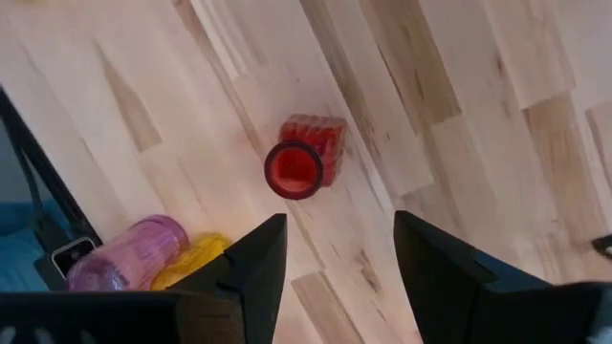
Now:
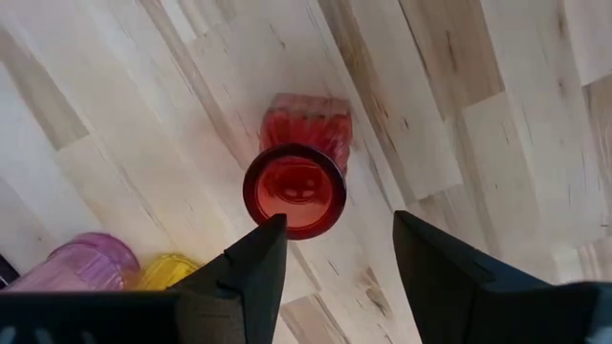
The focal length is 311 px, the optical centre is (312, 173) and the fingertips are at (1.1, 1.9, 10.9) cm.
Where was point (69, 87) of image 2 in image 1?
[152, 109]
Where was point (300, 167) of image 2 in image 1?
[298, 155]
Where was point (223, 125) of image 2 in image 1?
[254, 135]
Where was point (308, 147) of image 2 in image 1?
[303, 144]
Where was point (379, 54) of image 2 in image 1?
[366, 88]
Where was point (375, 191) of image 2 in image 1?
[366, 188]
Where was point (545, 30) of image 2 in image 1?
[488, 68]
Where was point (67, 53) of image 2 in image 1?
[153, 86]
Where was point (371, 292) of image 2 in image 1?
[365, 271]
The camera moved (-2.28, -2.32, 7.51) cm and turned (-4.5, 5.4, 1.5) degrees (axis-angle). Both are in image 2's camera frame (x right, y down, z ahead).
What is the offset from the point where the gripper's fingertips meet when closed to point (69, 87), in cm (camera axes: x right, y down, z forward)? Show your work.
Match in image 1: (152, 109)
Lens distortion: small
Without the rotation = (152, 109) rotated by (4.5, -5.4, -1.5) degrees = (107, 84)
Parallax in x = 107 - 69 = 38 px
Pixels from centre = 107 - 312 = -205 px
Depth = (focal length * move right - pixels from centre * move ahead) / parallax = (311 * (-2.28) - (-205) * 7.51) / 38 = (-709.08 - (-1539.55)) / 38 = 830.47 / 38 = 21.9 cm
Right of the camera ≈ -17.4 cm
Down from the camera ≈ -6.1 cm
Offset = (right, down, depth) - fingertips = (-17.4, -6.1, 21.9) - (1.1, 1.9, 10.9) = (-18.5, -8.0, 11.0) cm
Between the fingers? no
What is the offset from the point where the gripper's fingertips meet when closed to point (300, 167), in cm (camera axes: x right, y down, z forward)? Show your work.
Match in image 1: (298, 155)
Lens distortion: small
Without the rotation = (298, 155) rotated by (4.5, -5.4, -1.5) degrees = (267, 131)
Parallax in y = 131 - 167 = -36 px
Pixels from centre = 131 - 173 = -42 px
Depth = (focal length * move down - pixels from centre * move ahead) / parallax = (311 * (-2.32) - (-42) * 7.51) / (-36) = (-721.52 - (-315.42)) / (-36) = -406.1 / (-36) = 11.3 cm
Right of the camera = (x - centre x) * depth / focal length = (300 - 312) * 11.3 / 311 = -0.4 cm
Down from the camera = (y - centre y) * depth / focal length = (167 - 173) * 11.3 / 311 = -0.2 cm
Offset = (right, down, depth) - fingertips = (-0.4, -0.2, 11.3) - (1.1, 1.9, 10.9) = (-1.5, -2.1, 0.4) cm
Between the fingers? maybe
